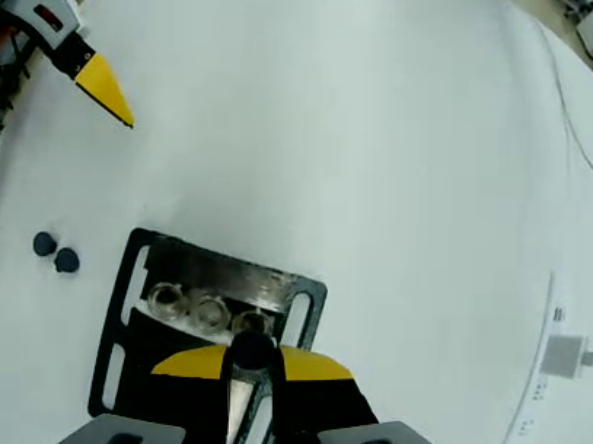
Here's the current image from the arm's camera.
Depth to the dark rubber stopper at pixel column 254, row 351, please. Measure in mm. 115 mm
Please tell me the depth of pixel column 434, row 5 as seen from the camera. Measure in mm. 275 mm
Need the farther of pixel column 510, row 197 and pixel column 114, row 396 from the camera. pixel column 510, row 197
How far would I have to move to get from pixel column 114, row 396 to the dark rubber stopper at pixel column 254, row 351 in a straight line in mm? 136 mm
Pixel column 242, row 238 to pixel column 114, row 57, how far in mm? 193 mm
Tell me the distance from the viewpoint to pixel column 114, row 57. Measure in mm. 204 mm
